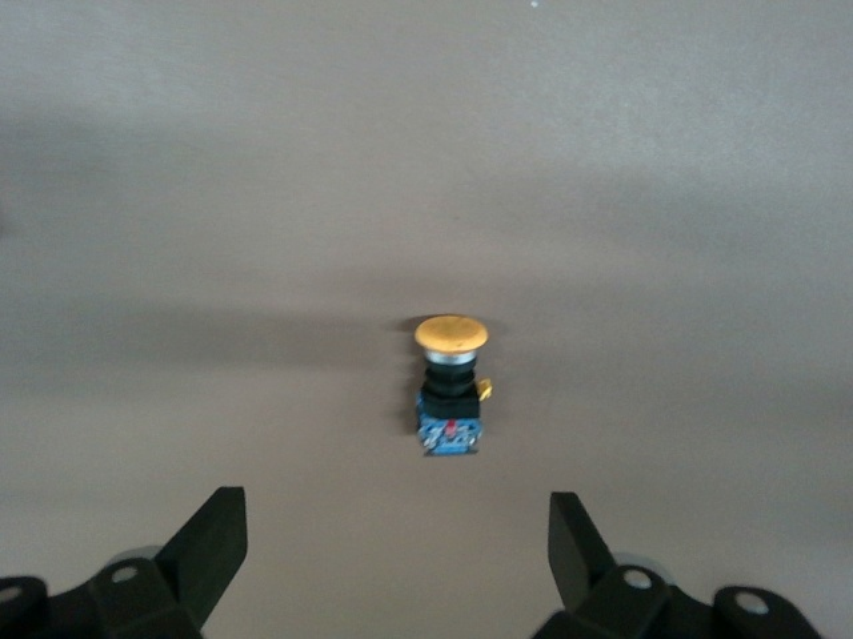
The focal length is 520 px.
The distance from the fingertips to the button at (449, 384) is 13 centimetres.
